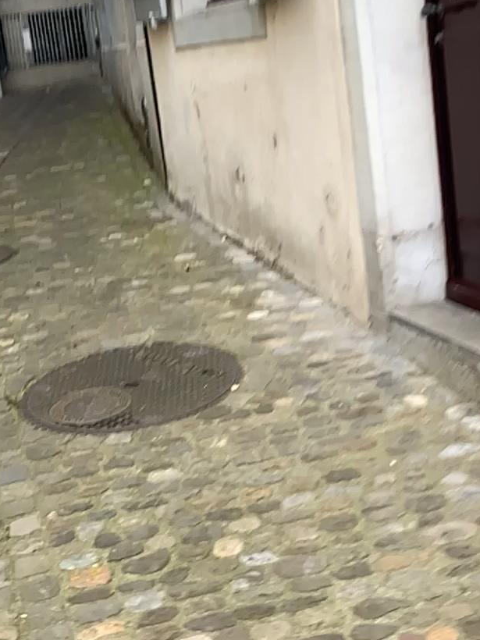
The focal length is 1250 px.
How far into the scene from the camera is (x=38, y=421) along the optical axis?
3673mm

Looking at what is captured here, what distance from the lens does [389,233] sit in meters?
3.96

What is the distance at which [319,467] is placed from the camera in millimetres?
3138

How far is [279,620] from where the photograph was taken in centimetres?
252

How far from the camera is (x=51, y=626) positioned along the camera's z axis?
8.54 ft

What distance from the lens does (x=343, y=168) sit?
408 cm

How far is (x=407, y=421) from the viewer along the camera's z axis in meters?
3.34

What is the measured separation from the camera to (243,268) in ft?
16.3
